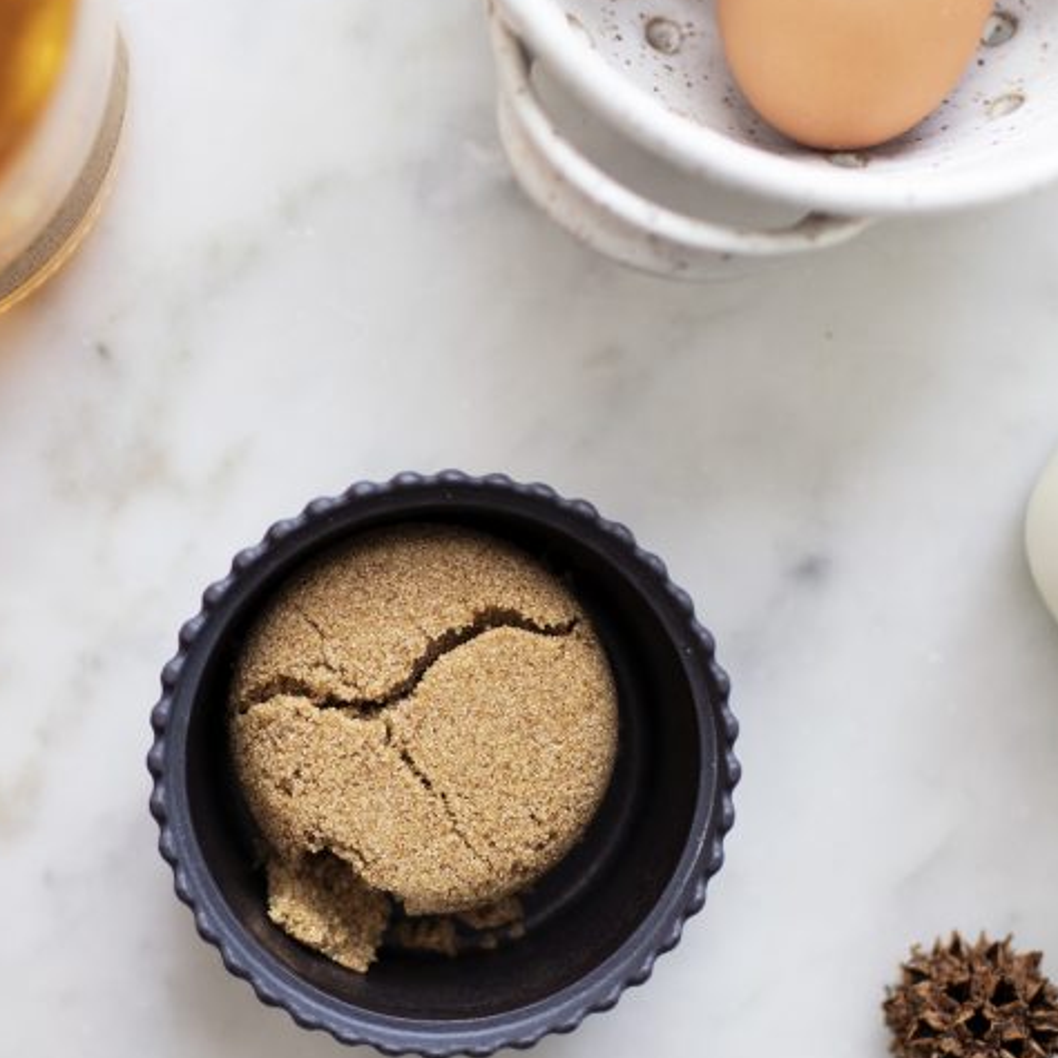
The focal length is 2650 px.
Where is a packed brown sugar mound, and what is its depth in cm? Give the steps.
Position in the image: (418, 735)
Edge pixels: (322, 949), (505, 543)
Span in the image = sqrt((505 - 322)**2 + (949 - 543)**2) = 445 px
Physical span ~ 7.6 cm
Distance from the camera = focal length * physical span / span in the image = 2650 * 7.6 / 445 = 45.3 cm
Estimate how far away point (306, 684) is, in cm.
45.2
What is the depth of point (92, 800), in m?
0.475
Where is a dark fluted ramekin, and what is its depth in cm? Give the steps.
Position in the image: (576, 898)
Edge pixels: (170, 864), (733, 719)
Span in the image = sqrt((733 - 170)**2 + (864 - 719)**2) = 581 px
Physical span ~ 9.9 cm
Distance from the camera = focal length * physical span / span in the image = 2650 * 9.9 / 581 = 45.2 cm
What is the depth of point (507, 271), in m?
0.477
